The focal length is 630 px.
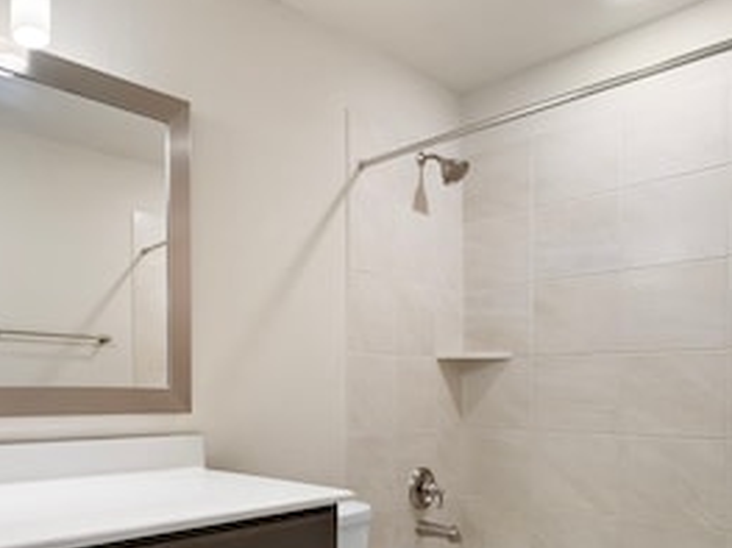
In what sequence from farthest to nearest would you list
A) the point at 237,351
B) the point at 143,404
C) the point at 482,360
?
the point at 482,360, the point at 237,351, the point at 143,404

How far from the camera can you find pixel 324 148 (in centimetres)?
231

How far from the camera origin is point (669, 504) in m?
2.40

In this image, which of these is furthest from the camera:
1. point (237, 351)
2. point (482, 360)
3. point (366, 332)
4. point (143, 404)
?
point (482, 360)

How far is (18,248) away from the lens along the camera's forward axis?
54.2 inches

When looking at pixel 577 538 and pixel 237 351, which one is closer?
pixel 237 351

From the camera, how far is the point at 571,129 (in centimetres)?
280

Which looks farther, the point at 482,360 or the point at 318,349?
the point at 482,360

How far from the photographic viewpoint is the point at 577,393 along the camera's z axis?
2618 mm

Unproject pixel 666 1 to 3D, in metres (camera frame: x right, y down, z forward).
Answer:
(0.86, -0.82, 2.63)

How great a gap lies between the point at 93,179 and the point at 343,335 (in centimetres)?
104

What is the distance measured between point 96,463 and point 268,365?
2.22 feet

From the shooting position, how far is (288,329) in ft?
6.73

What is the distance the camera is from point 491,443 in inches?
109

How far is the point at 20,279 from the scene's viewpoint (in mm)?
1366

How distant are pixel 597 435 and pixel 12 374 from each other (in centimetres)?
206

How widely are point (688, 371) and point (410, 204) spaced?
3.53ft

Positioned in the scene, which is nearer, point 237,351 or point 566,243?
point 237,351

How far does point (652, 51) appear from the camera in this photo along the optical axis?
272cm

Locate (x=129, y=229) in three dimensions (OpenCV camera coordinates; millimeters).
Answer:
(-631, -121, 1623)

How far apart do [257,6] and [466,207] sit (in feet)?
4.12

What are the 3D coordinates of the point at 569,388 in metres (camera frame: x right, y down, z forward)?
(0.69, 0.46, 2.64)

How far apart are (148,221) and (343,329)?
856mm
